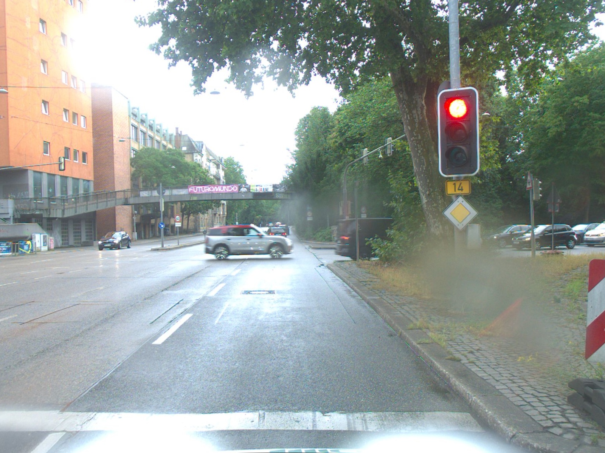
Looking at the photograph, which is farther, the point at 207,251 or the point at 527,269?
the point at 207,251

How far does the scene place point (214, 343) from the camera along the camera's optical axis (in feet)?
26.4

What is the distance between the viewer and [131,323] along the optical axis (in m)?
9.79

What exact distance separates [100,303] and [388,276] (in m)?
7.23

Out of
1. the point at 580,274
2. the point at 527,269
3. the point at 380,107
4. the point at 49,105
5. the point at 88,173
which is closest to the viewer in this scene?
the point at 580,274

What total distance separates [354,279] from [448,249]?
7006 millimetres

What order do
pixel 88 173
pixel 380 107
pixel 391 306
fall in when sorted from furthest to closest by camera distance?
pixel 88 173 → pixel 380 107 → pixel 391 306

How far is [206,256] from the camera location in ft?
97.8

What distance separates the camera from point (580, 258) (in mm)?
22269

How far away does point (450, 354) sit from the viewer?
7.13 m

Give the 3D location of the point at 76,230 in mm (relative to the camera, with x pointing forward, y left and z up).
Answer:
(67059, 25026, -402)

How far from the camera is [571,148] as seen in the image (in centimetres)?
5738

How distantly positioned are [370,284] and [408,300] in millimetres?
3358

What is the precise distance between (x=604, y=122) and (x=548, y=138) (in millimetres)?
5850

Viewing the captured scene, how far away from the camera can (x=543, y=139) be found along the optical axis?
5989 cm

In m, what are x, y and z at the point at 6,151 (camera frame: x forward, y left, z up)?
(54.54, 26.77, 6.51)

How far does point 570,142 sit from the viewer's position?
62045 millimetres

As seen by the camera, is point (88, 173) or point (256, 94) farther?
point (88, 173)

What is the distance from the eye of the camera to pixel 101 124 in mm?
76874

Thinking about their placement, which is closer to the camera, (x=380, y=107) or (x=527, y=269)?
(x=527, y=269)

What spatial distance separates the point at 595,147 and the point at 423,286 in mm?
47820

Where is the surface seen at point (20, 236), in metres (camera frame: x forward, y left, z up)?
(51.55, 24.12, -0.79)

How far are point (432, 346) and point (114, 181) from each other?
244 ft
